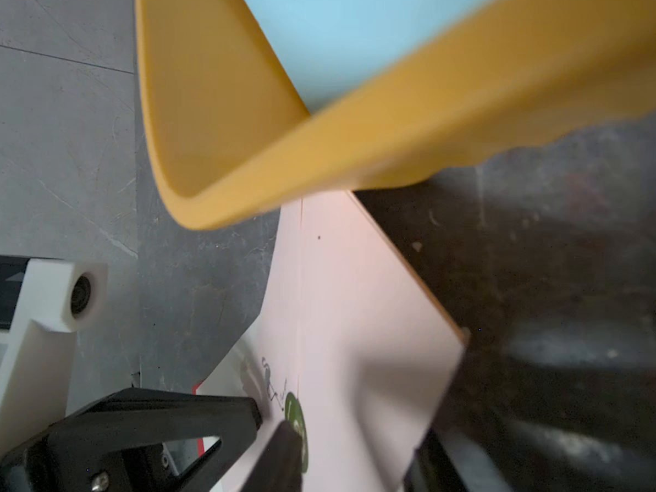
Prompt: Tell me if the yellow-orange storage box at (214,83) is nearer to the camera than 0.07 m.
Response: no

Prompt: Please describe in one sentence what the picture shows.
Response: The picture shows a close view of a yellow-orange plastic container above a flat, pale pink item, with black gripper parts at the bottom and grey and dark surfaces behind.

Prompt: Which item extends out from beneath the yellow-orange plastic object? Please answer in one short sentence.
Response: A flat, pale pink item extends out from beneath the yellow-orange plastic object.

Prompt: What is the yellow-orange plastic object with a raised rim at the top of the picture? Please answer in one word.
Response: Bin

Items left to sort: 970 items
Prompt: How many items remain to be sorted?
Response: 970 items

